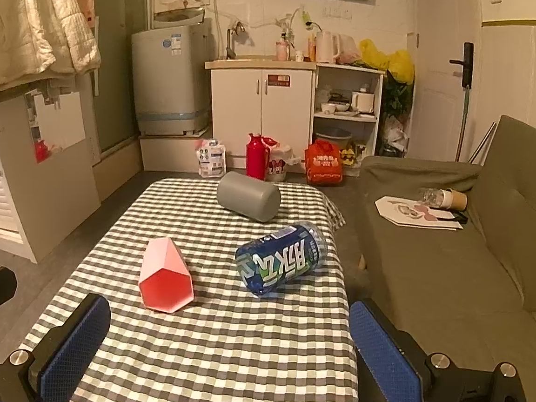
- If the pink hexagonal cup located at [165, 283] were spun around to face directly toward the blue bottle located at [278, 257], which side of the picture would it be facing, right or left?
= right
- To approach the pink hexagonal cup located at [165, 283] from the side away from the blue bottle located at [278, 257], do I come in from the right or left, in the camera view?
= left
